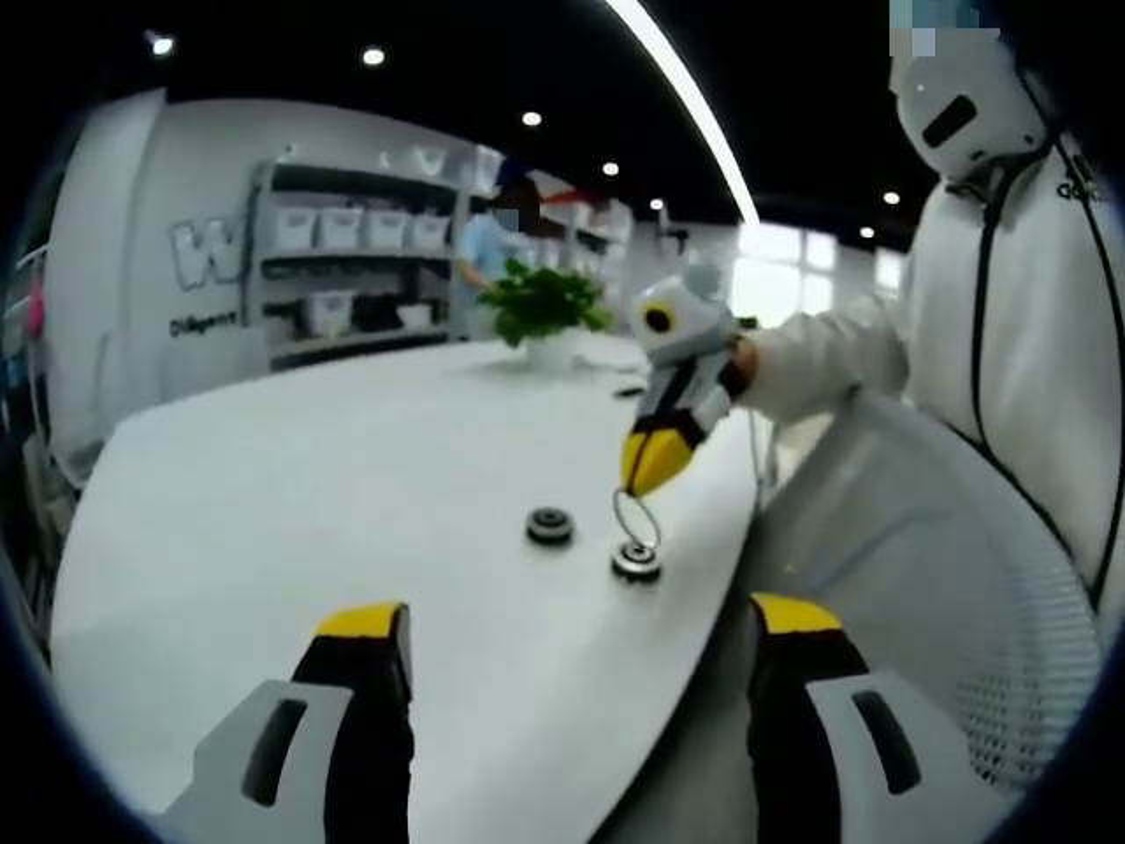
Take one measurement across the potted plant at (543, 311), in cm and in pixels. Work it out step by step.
Real size ≈ 26.1 cm
Edges: (514, 348), (575, 272)
Apparent size = sqrt((575 - 514)^2 + (348 - 272)^2) = 97 px
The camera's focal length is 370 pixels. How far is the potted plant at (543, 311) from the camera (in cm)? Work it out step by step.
Depth = focal length * real size / apparent size = 370 * 26.1 / 97 = 99.6 cm
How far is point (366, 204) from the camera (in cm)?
207.0
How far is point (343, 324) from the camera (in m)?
2.01
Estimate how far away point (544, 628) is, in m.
0.23
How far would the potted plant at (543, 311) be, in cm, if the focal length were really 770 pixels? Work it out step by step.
Depth = focal length * real size / apparent size = 770 * 26.1 / 97 = 207.2 cm
